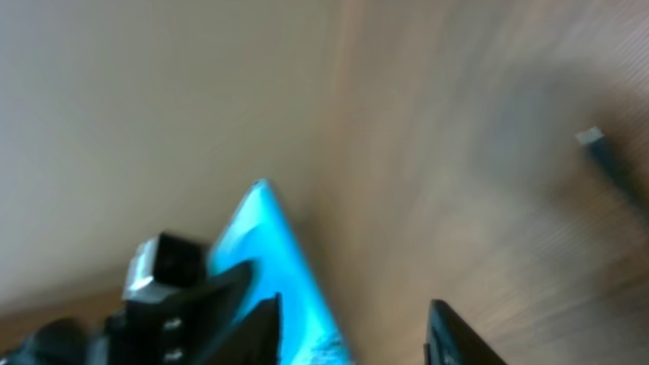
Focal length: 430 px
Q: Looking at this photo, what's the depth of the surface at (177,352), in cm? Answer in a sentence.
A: The distance from the camera to the surface at (177,352) is 24.2 cm.
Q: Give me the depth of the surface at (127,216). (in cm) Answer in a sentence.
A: Along the camera's viewing axis, the surface at (127,216) is 74.9 cm out.
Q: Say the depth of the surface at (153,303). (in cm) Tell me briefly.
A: The surface at (153,303) sits 26.9 cm from the camera.
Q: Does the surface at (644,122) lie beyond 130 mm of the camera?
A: Yep.
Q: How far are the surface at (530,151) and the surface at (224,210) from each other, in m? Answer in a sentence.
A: The direct distance between the surface at (530,151) and the surface at (224,210) works out to 0.662 m.
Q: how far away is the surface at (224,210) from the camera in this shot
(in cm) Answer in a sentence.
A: From where the picture was taken, the surface at (224,210) is about 83.1 cm away.
